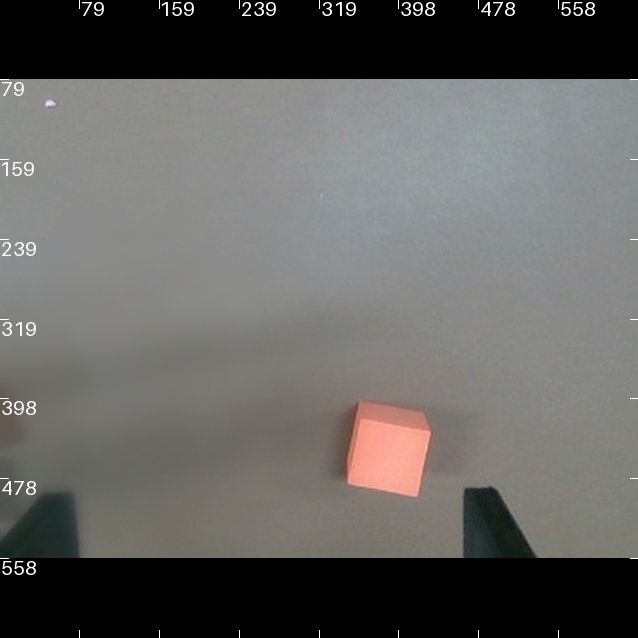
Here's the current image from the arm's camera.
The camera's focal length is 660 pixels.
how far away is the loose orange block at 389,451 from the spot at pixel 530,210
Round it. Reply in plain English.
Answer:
~0.25 m
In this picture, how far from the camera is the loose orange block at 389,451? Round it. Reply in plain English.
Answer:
Around 0.58 m.
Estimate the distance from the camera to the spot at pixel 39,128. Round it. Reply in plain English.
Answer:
The camera is 0.61 m from the spot at pixel 39,128.
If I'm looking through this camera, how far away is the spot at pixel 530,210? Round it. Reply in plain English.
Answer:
Around 0.60 m.
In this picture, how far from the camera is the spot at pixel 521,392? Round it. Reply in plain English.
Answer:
Approximately 0.62 m.
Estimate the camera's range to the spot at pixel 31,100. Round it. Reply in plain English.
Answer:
About 0.61 m from the camera.
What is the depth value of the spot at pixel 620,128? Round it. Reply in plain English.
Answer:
Somewhere near 0.58 m.
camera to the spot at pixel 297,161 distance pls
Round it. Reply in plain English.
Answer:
Estimated at 0.60 m.
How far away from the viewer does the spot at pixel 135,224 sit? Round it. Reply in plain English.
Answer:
Estimated at 0.62 m.
